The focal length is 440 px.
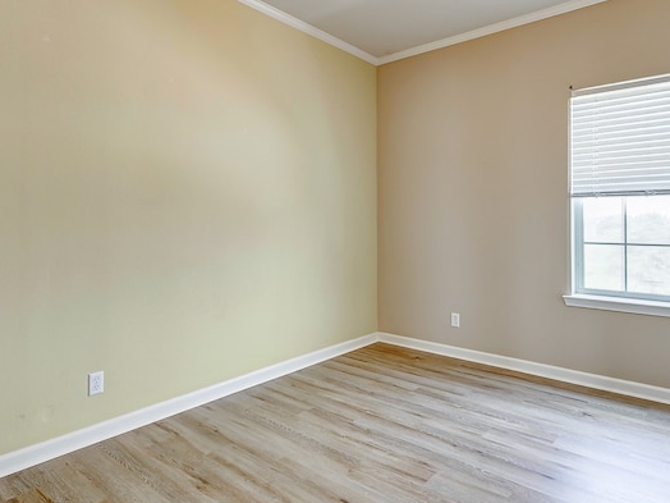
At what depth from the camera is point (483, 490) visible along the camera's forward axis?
1.98 meters

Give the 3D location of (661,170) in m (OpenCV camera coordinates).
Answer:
(2.12, -0.52, 2.90)

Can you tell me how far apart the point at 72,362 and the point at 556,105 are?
357cm

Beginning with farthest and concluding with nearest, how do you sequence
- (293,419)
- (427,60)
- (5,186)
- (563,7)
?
(427,60), (563,7), (293,419), (5,186)

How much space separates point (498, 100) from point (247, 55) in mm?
1984

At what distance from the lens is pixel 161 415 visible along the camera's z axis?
106 inches

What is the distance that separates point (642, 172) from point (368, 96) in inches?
92.7

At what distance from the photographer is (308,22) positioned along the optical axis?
11.5ft

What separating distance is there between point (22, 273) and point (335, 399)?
1.95 meters

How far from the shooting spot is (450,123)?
12.6ft

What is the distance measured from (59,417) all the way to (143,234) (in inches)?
41.1

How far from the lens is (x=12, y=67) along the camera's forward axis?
2.07 meters

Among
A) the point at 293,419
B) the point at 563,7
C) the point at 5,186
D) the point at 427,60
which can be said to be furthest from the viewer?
the point at 427,60

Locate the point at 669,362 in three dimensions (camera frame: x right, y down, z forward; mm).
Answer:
(2161, 719, 2909)

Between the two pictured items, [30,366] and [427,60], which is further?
[427,60]

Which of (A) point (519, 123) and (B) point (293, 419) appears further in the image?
(A) point (519, 123)

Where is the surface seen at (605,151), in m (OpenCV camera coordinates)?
(1.88, -0.70, 3.11)

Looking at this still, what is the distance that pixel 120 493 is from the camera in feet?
6.42

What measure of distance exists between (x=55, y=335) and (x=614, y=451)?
2.91 metres

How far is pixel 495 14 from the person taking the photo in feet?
11.0

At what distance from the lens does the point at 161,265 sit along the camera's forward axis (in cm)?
268

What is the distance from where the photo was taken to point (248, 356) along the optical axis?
3.23 meters

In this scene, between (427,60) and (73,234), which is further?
(427,60)
